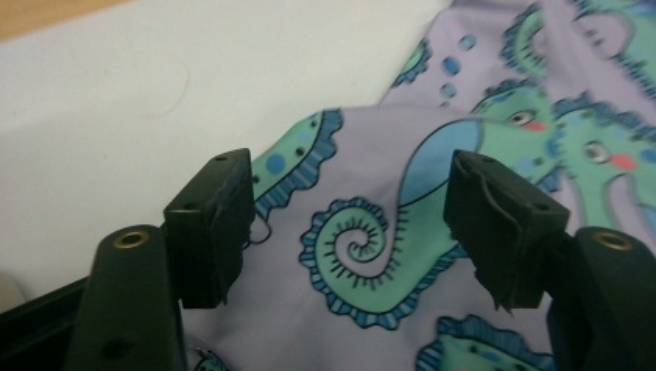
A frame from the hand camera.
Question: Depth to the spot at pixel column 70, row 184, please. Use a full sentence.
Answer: The estimated depth of the spot at pixel column 70, row 184 from the camera is 4.9in.

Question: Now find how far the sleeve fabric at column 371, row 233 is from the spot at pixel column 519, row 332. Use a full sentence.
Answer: From the spot at pixel column 519, row 332 to the sleeve fabric at column 371, row 233 it is 2.0in.

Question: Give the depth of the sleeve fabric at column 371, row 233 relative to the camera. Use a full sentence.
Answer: Relative to the camera, the sleeve fabric at column 371, row 233 sits at a depth of 4.3in.

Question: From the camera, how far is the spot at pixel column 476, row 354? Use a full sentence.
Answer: The range from the camera to the spot at pixel column 476, row 354 is 3.8in.

